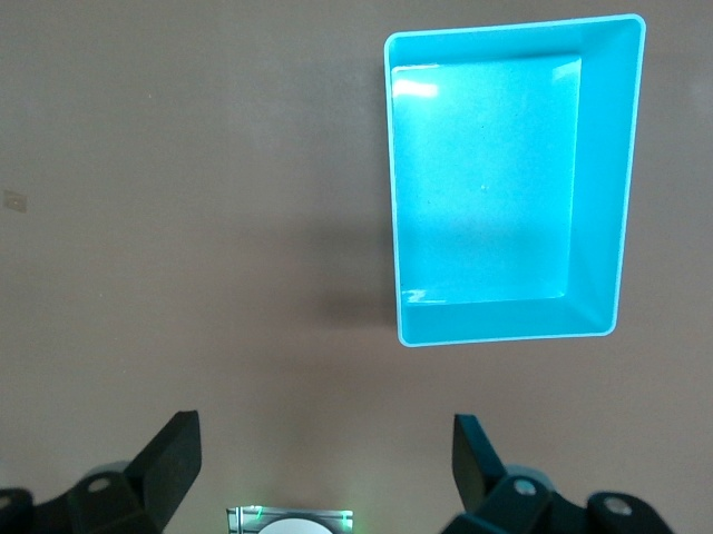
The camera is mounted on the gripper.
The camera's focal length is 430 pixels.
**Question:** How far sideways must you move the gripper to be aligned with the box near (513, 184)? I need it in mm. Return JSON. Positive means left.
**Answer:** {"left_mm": -203}

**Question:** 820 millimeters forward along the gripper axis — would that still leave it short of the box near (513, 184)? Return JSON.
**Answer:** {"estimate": false}

